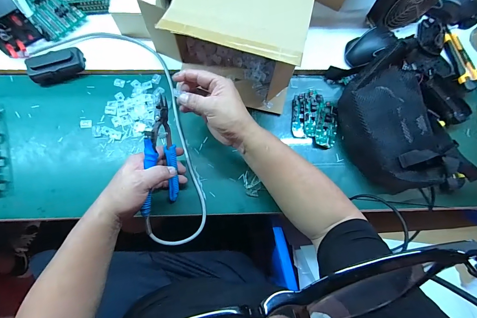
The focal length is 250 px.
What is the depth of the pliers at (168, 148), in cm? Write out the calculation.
Edge pixels: (155, 103), (150, 211)
Actual size parallel to the image plane: about 18.2 cm
Apparent size = sqrt((155 - 150)^2 + (211 - 103)^2) = 108 px
Distance = focal length * actual size / apparent size = 250 * 18.2 / 108 = 42.1 cm
